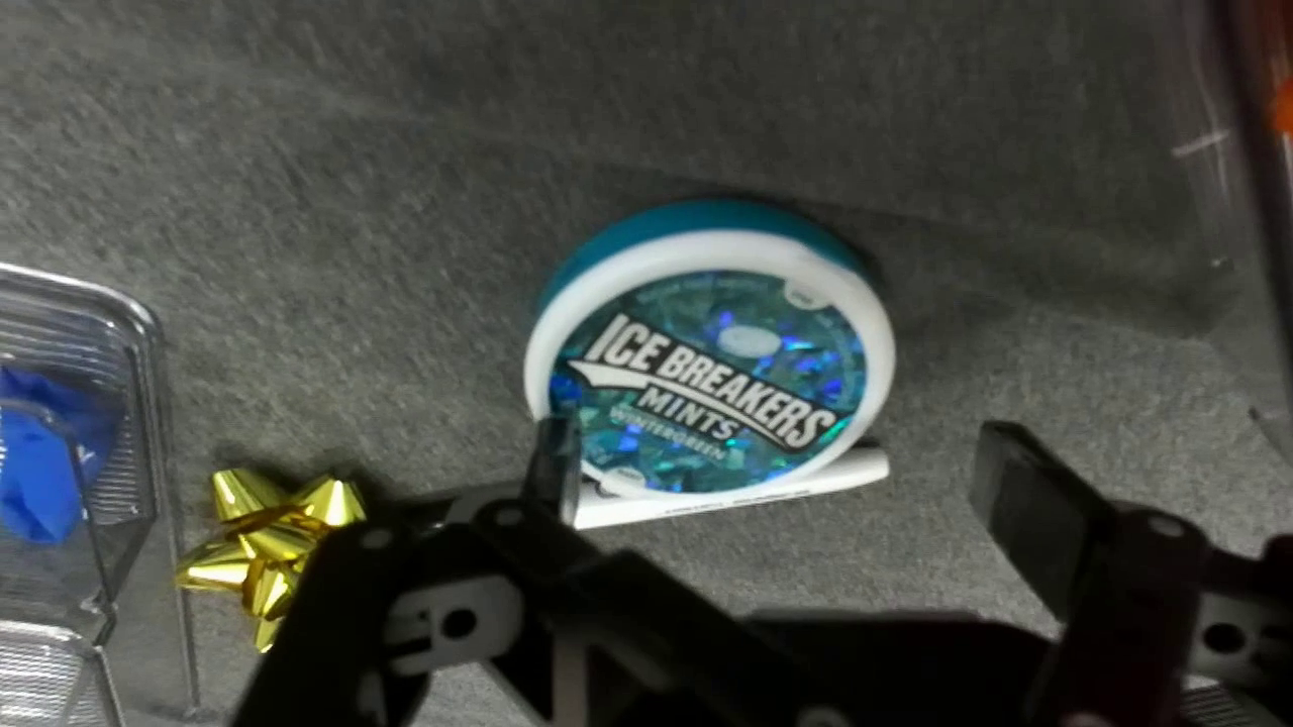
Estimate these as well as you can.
width across the round mint tin @ (706, 375): 7.6cm
nearest to cam (the white pen @ (726, 498)|the round mint tin @ (706, 375)): the round mint tin
